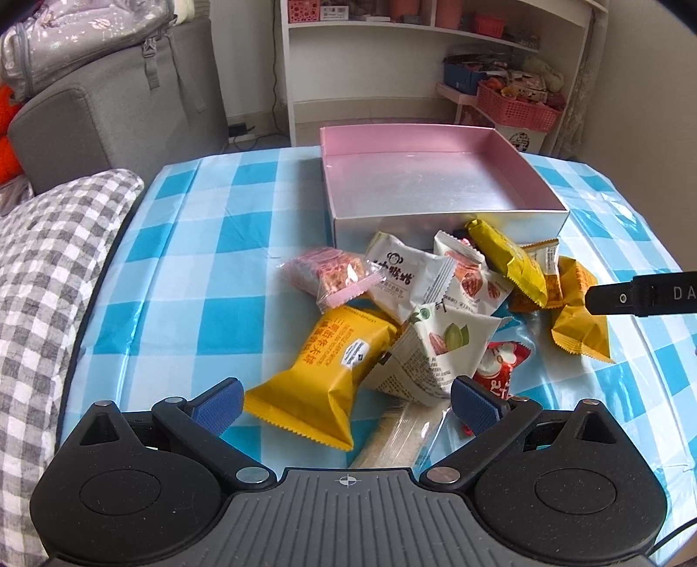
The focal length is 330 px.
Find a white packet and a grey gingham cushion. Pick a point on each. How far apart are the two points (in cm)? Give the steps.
White packet: at (419, 276), depth ≈ 22.8 cm
Grey gingham cushion: at (76, 221), depth ≈ 26.4 cm
Offset across the image ≈ 36.7 cm
Depth offset = 26.4 - 22.8 = 3.6 cm
Total distance = √(offset across the image² + depth offset²) = √(36.7² + 3.6²) = 36.9 cm
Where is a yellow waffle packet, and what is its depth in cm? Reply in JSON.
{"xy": [308, 400], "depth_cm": 18.1}
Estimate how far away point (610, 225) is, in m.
0.361
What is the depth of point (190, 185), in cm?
40.0
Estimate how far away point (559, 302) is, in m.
0.234
